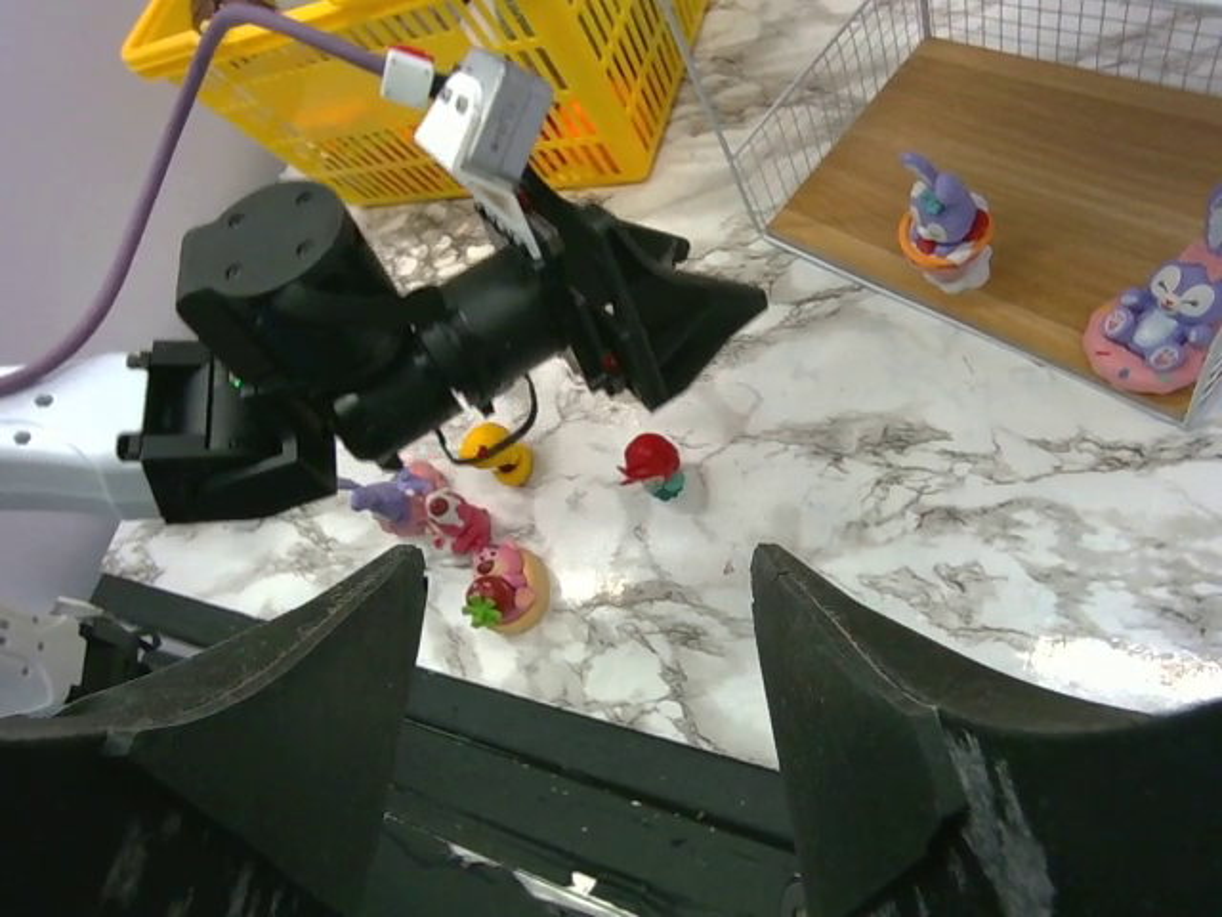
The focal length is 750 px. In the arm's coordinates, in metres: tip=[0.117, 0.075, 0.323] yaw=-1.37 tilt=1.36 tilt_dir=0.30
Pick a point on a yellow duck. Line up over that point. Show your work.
Yellow duck: at (510, 467)
Spot straight below the gripper: (866, 733)
Error right in the image ≈ -0.223 m
Error up in the image ≈ 0.201 m
Image right, in the arm's axes = (cos(yaw), sin(yaw)) = (cos(-1.37), sin(-1.37)) = (0.199, -0.980)
Image up, in the arm's axes = (-sin(yaw), cos(yaw)) = (0.980, 0.199)
Move = error right × image right + error up × image up = -0.223 × (0.199, -0.980) + 0.201 × (0.980, 0.199) = (0.153, 0.259) m
Target = tip + move = (0.117, 0.075) + (0.153, 0.259) = (0.270, 0.334) m
Distance to move = √(0.153² + 0.259²) = 0.301 m
Lined up before the move (within 0.02 m)? 0.301 ≥ 0.02, so no
